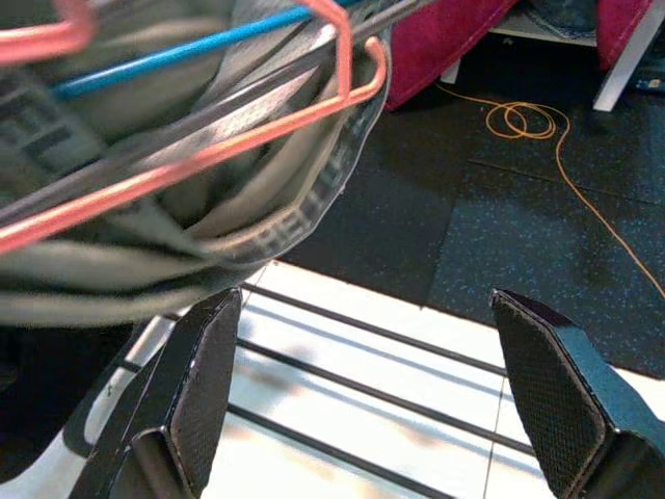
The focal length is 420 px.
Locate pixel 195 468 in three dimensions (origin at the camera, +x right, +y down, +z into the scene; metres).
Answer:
(-0.025, 0.040, 0.076)

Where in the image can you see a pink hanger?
(209, 152)

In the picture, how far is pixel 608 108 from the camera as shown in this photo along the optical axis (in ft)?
4.057

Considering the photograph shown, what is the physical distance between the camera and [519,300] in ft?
0.335

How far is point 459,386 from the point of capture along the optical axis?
31.47 inches

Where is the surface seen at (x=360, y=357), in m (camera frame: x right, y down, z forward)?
(0.052, 0.221, 0.836)

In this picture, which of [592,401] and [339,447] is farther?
[339,447]

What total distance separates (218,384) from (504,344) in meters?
0.070

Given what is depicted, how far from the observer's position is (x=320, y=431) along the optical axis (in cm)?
76.1

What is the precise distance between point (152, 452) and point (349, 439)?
2.481 feet

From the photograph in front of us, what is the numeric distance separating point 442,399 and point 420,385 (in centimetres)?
4.6

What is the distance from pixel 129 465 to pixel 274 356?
31.40 inches

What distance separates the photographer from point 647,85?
4.111ft

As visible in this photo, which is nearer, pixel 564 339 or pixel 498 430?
pixel 564 339

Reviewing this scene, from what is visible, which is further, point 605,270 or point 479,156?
point 479,156

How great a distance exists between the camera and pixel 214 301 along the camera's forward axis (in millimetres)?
99

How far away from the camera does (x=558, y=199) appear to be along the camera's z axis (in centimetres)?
103.9

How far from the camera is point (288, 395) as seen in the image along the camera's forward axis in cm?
80.0
